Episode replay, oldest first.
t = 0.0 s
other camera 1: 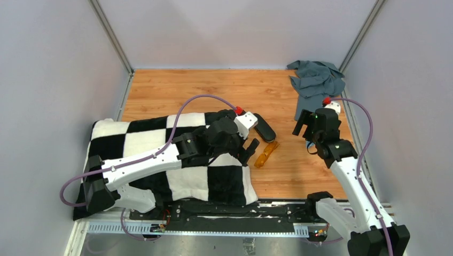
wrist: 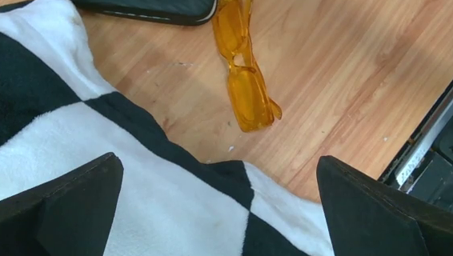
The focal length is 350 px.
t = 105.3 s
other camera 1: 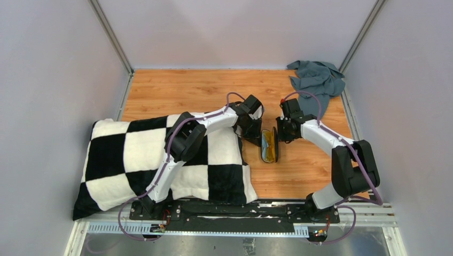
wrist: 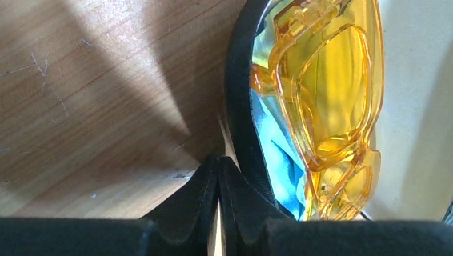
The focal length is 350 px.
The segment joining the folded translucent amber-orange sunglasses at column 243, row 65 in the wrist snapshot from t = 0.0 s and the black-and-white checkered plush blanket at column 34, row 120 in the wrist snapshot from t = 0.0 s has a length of 0.21 meters.
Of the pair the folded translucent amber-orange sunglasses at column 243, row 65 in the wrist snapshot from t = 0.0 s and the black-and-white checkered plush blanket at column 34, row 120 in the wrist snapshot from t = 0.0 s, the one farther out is the folded translucent amber-orange sunglasses.
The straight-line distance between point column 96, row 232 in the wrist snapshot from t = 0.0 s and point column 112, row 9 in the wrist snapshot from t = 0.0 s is 0.28 meters.
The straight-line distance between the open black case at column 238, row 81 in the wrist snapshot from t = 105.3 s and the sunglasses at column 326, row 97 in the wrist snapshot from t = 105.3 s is 0.03 meters.
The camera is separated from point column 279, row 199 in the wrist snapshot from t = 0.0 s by 0.31 meters.
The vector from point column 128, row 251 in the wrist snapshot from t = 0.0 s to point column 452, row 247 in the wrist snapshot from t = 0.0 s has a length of 0.17 meters.
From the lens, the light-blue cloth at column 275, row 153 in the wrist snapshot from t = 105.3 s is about 0.11 meters away.
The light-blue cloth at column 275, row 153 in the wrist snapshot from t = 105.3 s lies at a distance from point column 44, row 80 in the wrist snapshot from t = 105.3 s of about 0.07 meters.
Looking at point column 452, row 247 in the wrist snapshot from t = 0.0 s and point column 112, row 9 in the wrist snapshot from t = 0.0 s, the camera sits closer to point column 452, row 247 in the wrist snapshot from t = 0.0 s.
